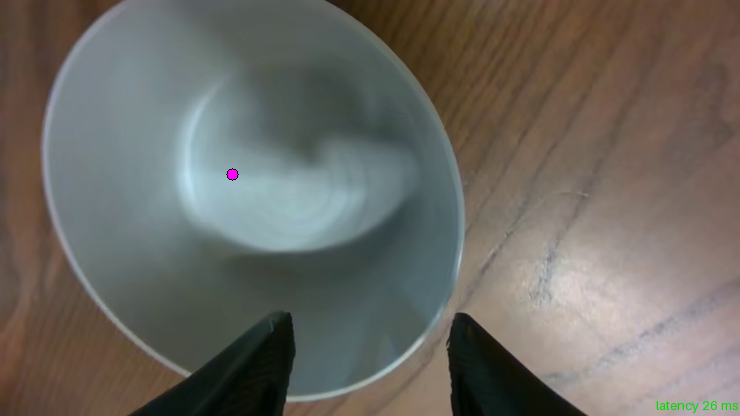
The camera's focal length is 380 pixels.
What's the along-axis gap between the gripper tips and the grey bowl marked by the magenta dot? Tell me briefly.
About 6.6 cm along the axis.
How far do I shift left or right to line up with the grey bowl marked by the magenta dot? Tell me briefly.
Approximately 5.2 cm to the left.
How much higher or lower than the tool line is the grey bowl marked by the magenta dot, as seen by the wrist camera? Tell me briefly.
About 2.2 cm up.
